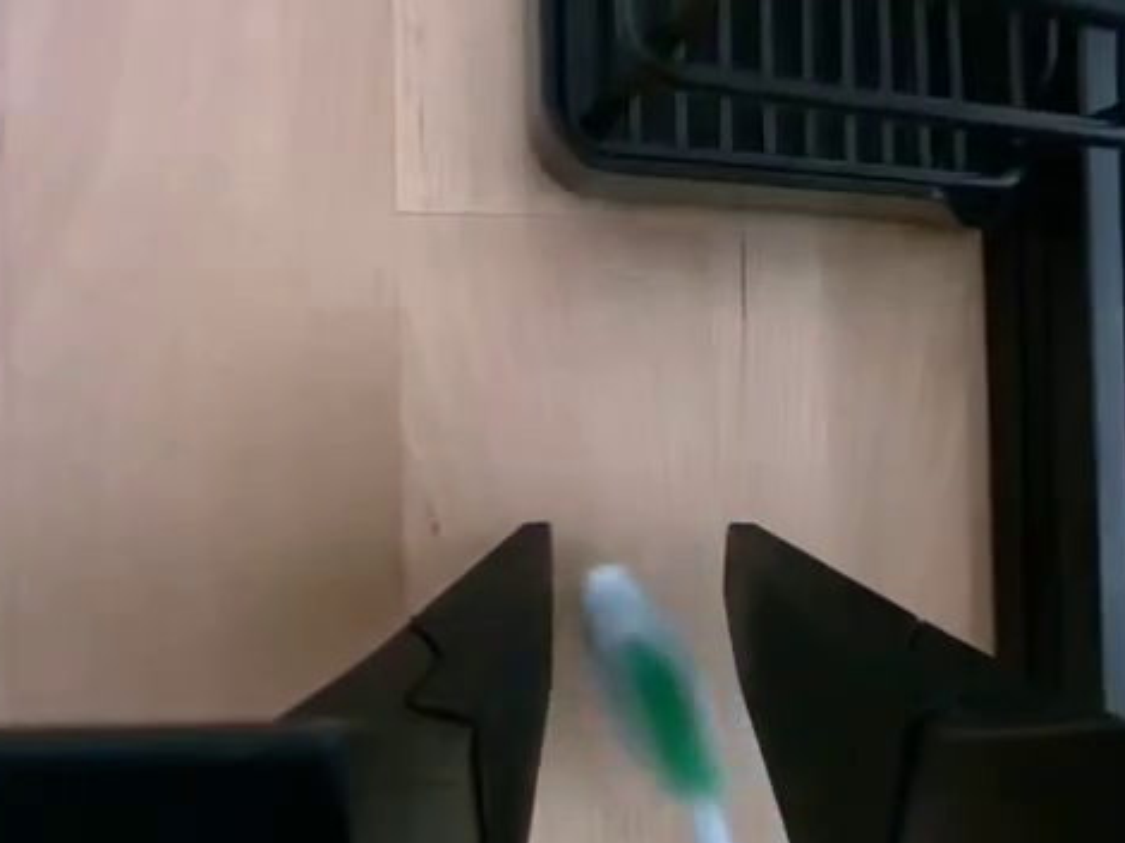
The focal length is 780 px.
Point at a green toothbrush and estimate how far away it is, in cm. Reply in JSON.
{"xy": [640, 659], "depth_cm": 11.4}
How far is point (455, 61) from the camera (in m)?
0.110
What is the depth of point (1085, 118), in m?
0.119
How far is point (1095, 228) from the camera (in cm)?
12.3
